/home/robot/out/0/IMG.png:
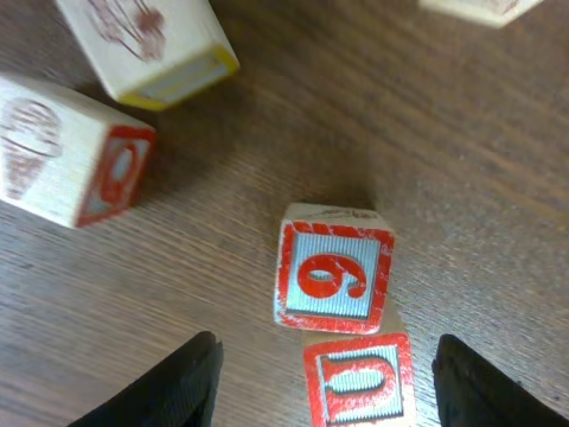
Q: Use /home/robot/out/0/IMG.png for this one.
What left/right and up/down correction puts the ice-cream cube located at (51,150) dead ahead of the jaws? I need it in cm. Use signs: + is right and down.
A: -6.8, -4.6
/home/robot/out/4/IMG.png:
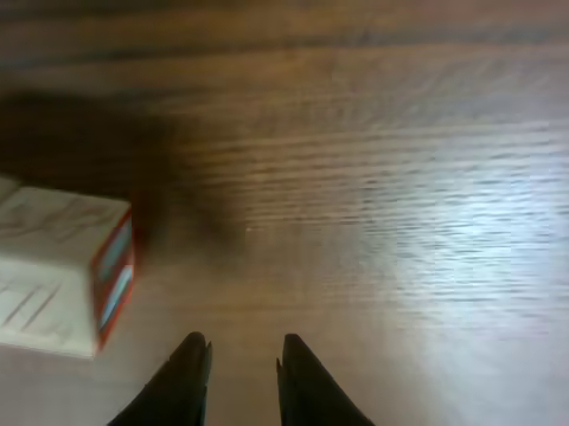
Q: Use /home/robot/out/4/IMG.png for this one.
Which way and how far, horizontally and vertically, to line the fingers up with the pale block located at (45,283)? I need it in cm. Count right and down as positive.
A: -4.2, -2.3
